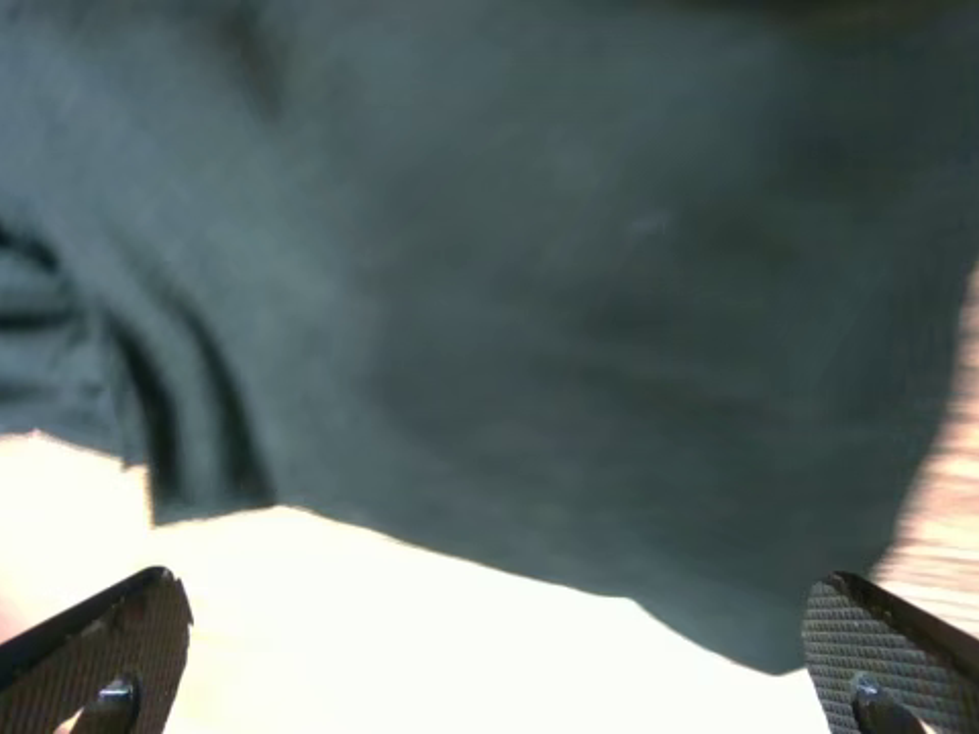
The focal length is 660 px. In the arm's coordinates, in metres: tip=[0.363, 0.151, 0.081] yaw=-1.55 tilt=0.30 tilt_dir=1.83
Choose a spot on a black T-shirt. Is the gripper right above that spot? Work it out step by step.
Black T-shirt: at (482, 272)
Spot straight below the gripper: (597, 346)
Error right in the picture ~ -0.032 m
Error up in the picture ~ 0.016 m
Picture right, in the arm's axes = (cos(yaw), sin(yaw)) = (cos(-1.55), sin(-1.55)) = (0.021, -1.000)
Picture up, in the arm's axes = (-sin(yaw), cos(yaw)) = (1.000, 0.021)
Move = error right * picture right + error up * picture up = -0.032 * (0.021, -1.000) + 0.016 * (1.000, 0.021) = (0.015, 0.032) m
Target = tip + move = (0.363, 0.151) + (0.015, 0.032) = (0.378, 0.183) m
Distance to move = sqrt(0.015**2 + 0.032**2) = 0.035 m
Lined up (within 0.02 m)? 0.035 >= 0.02, so no
